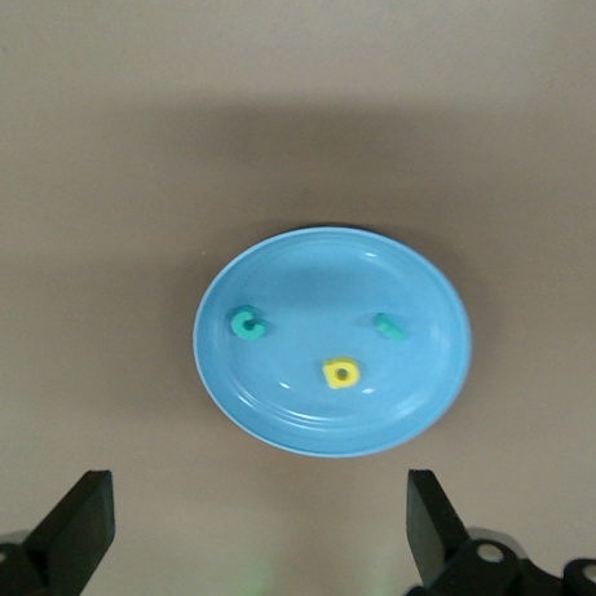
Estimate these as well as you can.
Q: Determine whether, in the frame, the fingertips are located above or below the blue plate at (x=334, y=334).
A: below
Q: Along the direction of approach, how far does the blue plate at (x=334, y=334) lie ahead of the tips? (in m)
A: approx. 0.215 m
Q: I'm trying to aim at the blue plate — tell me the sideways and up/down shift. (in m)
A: right by 0.040 m and up by 0.011 m
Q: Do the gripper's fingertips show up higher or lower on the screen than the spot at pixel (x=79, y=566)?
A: higher
